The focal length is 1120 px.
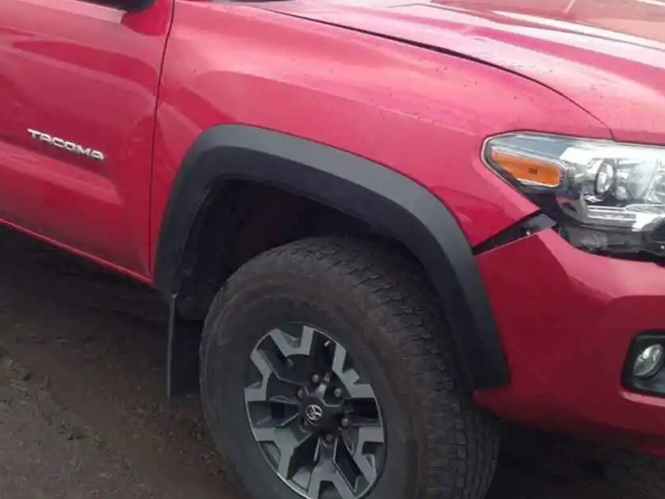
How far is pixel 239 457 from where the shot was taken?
10.1 feet

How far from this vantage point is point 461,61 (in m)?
2.62

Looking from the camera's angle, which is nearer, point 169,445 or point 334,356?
point 334,356

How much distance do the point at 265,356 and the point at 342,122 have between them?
68cm

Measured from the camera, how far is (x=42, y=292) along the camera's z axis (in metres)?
4.62

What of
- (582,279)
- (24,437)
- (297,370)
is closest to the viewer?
(582,279)

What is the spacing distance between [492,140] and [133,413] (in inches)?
69.8

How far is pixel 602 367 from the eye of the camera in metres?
2.47

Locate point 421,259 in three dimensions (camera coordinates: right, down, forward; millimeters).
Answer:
(202, 21, 2559)

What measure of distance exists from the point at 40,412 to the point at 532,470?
1586 mm

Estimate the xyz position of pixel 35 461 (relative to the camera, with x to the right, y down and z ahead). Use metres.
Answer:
(-0.89, 0.63, 3.39)

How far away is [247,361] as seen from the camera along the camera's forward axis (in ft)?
9.80

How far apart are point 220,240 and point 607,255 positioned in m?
1.16

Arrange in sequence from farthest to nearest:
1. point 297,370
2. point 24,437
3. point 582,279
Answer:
1. point 24,437
2. point 297,370
3. point 582,279

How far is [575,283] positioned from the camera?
2421mm

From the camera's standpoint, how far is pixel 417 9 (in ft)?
10.4

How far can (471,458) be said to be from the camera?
8.78 ft

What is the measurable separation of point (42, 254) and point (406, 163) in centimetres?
289

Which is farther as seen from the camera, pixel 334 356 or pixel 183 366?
pixel 183 366

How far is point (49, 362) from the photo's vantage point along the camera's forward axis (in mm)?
4009

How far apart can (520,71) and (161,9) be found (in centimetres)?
109

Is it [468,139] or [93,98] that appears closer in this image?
[468,139]

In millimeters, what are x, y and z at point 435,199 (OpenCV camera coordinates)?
(230, -112, 2524)
